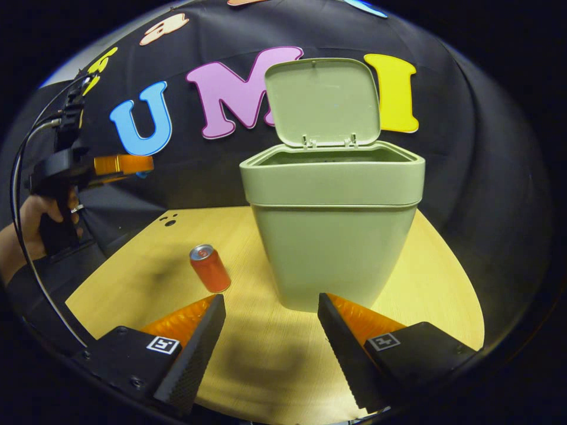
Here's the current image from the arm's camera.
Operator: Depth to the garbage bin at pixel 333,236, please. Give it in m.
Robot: Its depth is about 0.188 metres.
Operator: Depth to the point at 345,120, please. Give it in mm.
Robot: 275 millimetres, roughly.
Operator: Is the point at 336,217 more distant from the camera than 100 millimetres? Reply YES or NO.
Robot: YES
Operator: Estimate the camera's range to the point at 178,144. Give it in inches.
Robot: Around 21.1 inches.
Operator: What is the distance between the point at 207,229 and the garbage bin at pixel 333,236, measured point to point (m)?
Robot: They're about 0.547 metres apart.
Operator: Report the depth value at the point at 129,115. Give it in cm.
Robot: Around 41.8 centimetres.
